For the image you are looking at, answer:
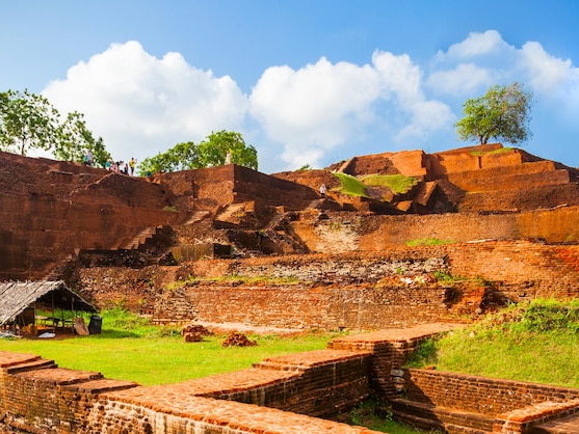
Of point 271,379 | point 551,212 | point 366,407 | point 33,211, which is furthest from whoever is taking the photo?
point 33,211

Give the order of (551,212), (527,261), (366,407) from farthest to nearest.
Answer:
(551,212), (527,261), (366,407)

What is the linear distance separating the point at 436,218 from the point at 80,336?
10.8 metres

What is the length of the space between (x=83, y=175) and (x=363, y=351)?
1953cm

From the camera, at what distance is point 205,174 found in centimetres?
2555

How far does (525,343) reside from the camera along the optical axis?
25.6 ft

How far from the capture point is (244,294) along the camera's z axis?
13794mm

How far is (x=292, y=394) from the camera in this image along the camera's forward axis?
642 centimetres

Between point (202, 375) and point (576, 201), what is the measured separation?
18.7 m

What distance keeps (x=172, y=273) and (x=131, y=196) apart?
908 cm

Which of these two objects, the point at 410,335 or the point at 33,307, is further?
the point at 33,307

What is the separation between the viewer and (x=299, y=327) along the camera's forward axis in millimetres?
12521

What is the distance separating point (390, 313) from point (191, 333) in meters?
4.23

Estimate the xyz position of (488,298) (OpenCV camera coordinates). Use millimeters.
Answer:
(3721, 1530, 10585)

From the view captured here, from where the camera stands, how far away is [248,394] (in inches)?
230

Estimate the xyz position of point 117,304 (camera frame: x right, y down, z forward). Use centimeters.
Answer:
(-520, 266, 1731)

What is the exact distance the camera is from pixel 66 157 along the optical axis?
123 feet

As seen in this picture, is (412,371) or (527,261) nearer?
(412,371)

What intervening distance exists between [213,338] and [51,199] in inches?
437

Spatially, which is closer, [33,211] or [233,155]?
[33,211]

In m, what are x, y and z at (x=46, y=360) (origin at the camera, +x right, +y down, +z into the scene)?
(-3.10, 1.83, 7.29)

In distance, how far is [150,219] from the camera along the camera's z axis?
2304cm

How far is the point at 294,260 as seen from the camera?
1434cm
